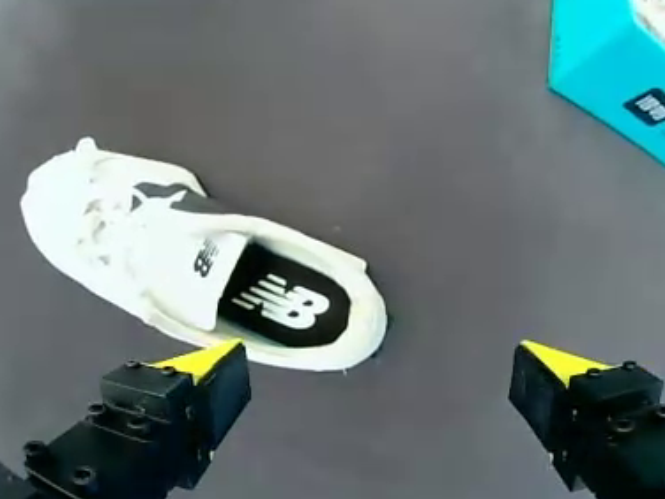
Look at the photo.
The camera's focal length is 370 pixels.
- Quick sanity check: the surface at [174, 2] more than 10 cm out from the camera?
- yes
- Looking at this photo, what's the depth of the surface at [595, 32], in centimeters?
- Depth: 23.9 cm.
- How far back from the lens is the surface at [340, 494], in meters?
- The depth is 0.277 m.
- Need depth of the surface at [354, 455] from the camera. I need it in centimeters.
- It's roughly 28.1 cm from the lens.
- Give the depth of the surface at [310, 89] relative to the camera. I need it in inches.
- 11.6 in.
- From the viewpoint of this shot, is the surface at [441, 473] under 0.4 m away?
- yes
